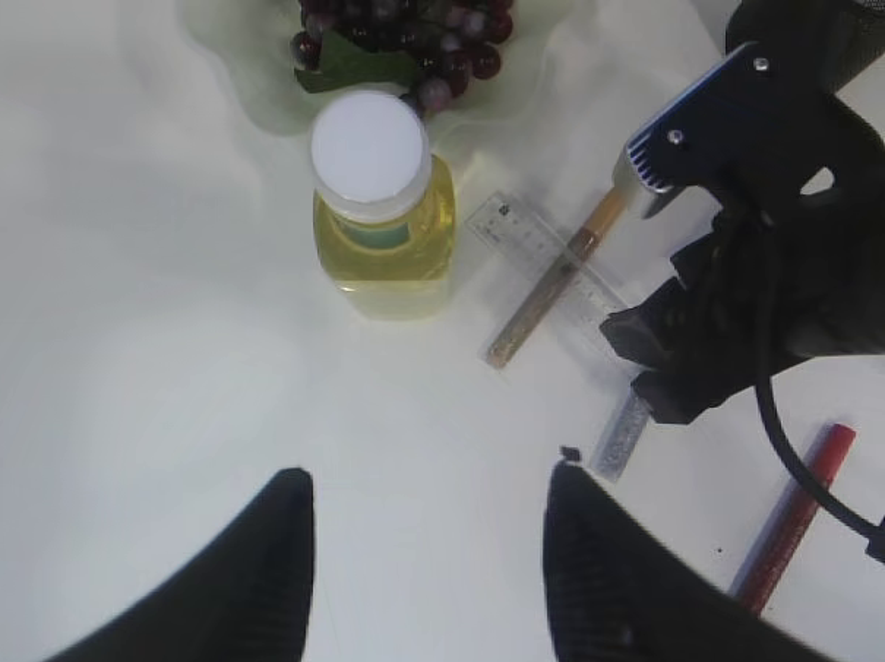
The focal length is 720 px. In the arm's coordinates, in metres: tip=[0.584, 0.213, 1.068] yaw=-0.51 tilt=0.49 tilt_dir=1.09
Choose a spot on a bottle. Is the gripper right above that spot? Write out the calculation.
Bottle: at (385, 198)
Where the gripper would land: (433, 444)
Error right in the picture: about -0.015 m
Error up in the picture: about 0.087 m
Picture right, in the arm's axes = (cos(yaw), sin(yaw)) = (cos(-0.51), sin(-0.51)) = (0.873, -0.488)
Picture up, in the arm's axes = (-sin(yaw), cos(yaw)) = (0.488, 0.873)
Move = error right * picture right + error up * picture up = -0.015 * (0.873, -0.488) + 0.087 * (0.488, 0.873) = (0.029, 0.083) m
New position = tip + move = (0.584, 0.213) + (0.029, 0.083) = (0.613, 0.296) m
Length of the move = sqrt(0.029^2 + 0.083^2) = 0.088 m
Lined up (within 0.02 m)? 0.088 >= 0.02, so no
